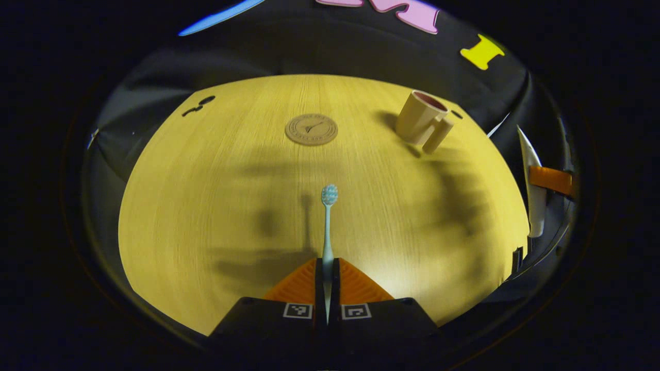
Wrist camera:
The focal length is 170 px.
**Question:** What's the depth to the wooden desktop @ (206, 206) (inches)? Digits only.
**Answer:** 6.9

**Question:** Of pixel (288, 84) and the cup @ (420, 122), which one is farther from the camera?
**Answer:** pixel (288, 84)

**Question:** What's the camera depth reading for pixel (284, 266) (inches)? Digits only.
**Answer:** 6.2

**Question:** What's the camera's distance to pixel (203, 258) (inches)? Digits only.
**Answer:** 5.6

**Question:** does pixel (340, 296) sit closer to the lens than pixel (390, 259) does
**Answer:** yes

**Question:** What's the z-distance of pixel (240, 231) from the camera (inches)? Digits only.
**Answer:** 6.6

